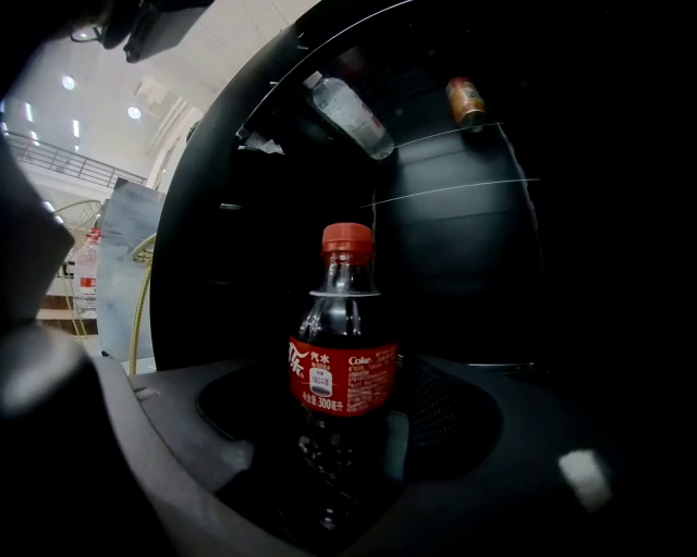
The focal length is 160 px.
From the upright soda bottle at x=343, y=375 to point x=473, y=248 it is 0.264 m.
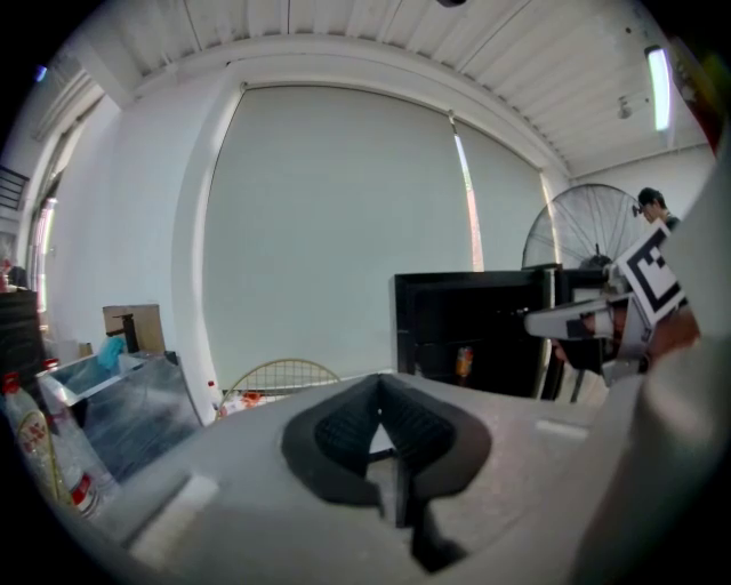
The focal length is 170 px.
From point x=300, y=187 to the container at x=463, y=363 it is 1.086 m.
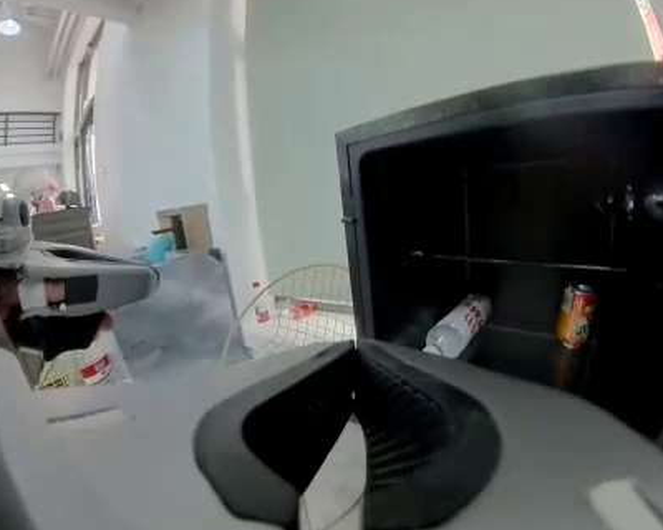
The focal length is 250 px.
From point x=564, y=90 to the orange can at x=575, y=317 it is 0.386 m.
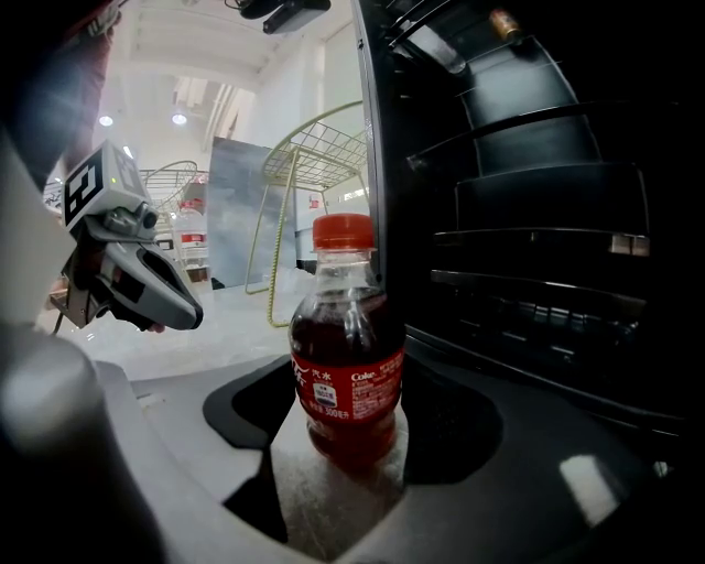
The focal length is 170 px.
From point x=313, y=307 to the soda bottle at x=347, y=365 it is 0.027 m.
